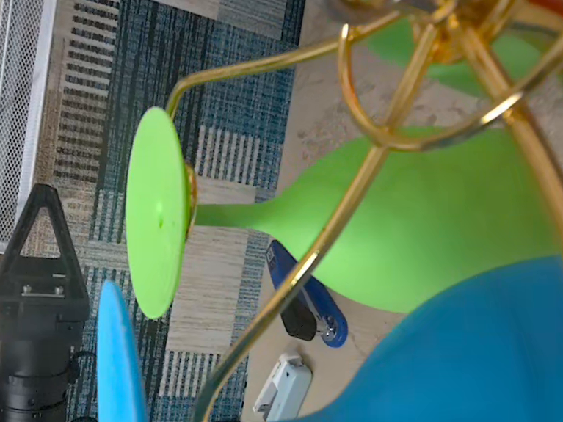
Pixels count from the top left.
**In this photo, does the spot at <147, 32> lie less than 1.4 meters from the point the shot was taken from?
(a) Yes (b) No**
(a)

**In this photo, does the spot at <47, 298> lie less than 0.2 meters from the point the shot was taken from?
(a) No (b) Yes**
(a)

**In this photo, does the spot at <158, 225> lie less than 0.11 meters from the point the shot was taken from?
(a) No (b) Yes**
(a)

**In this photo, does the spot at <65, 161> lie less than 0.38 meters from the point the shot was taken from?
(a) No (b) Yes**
(a)

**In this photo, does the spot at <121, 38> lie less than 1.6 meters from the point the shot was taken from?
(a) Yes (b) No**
(a)

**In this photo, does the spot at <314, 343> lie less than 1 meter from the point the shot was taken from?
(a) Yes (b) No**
(a)

